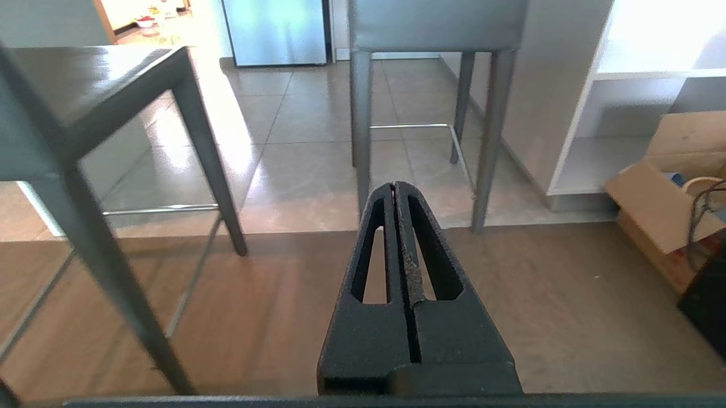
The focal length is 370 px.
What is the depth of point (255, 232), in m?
1.163
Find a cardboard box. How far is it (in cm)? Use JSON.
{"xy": [687, 149], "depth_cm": 104.6}
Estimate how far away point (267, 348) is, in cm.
84.6
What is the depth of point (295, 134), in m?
1.724
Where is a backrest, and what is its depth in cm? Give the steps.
Position in the image: (404, 26)
Edge pixels: (349, 26), (523, 26)
Span in pixels = 523 − 349 = 174 px
Actual span ≈ 38.1 cm
Depth = focal length × actual span / span in pixels = 370 × 38.1 / 174 = 81.0 cm
